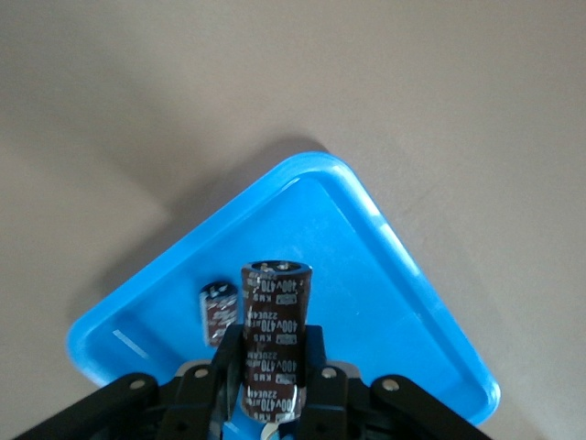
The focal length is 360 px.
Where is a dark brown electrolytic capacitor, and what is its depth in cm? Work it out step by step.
Position in the image: (276, 316)
Edge pixels: (244, 341), (304, 341)
Size in pixels = 304 - 244 = 60 px
True size: about 2.4 cm
Depth = focal length * true size / size in pixels = 360 * 2.4 / 60 = 14.4 cm
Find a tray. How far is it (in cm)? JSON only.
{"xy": [385, 303], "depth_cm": 32.0}
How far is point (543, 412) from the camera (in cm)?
39.9
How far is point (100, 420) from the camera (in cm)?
9.4
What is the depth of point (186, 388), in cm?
10.8
